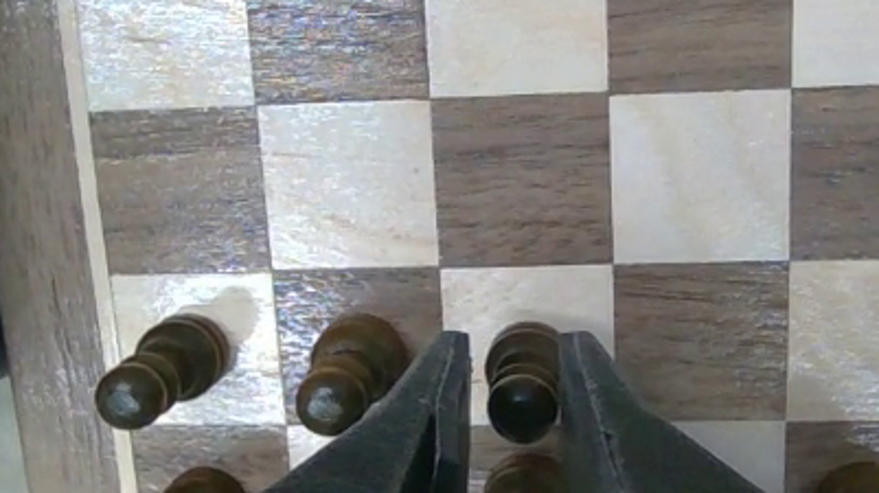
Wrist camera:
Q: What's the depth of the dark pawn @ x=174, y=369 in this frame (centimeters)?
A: Looks like 16 cm.
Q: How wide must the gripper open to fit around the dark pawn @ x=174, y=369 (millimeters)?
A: Somewhere near 12 mm.
